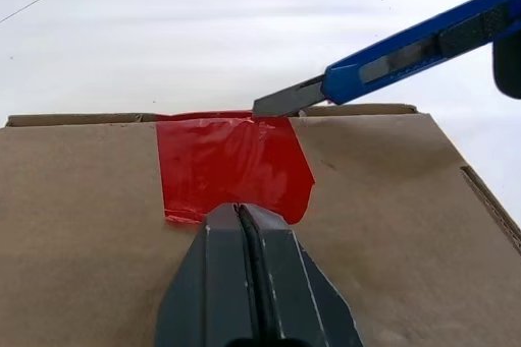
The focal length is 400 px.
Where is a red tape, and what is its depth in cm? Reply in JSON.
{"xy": [231, 169], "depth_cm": 12.2}
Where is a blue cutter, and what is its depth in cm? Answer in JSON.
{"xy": [415, 47], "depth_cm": 13.3}
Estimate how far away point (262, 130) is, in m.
0.135
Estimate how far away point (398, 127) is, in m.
0.140
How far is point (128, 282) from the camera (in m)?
0.096
